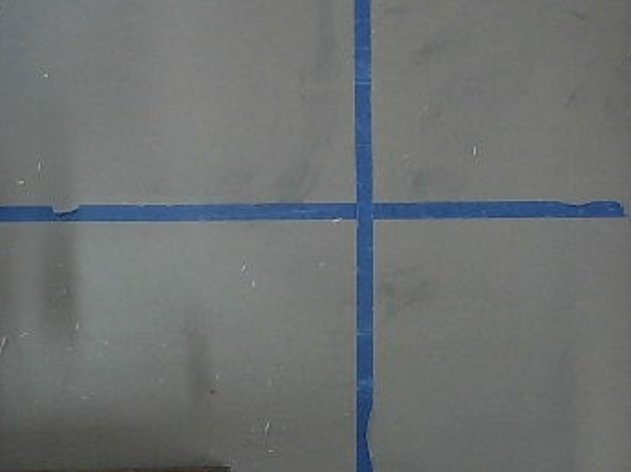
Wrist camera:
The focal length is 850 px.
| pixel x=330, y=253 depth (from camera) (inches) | 20.2 |
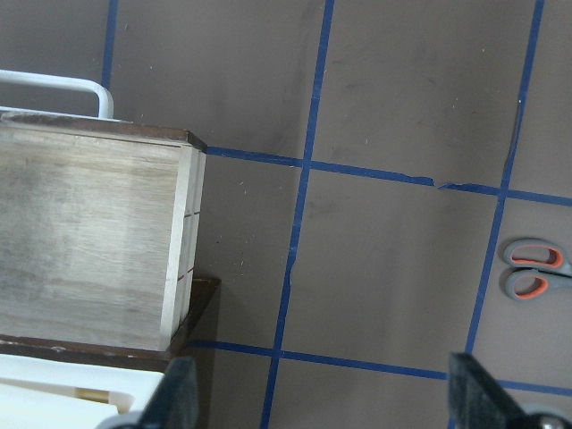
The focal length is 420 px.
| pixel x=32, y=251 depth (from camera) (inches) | 14.8 |
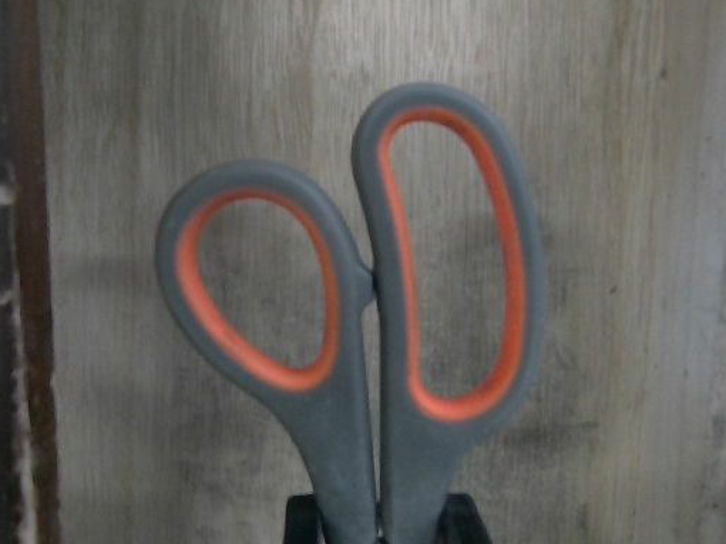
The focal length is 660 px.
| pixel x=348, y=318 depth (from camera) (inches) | 5.4 |
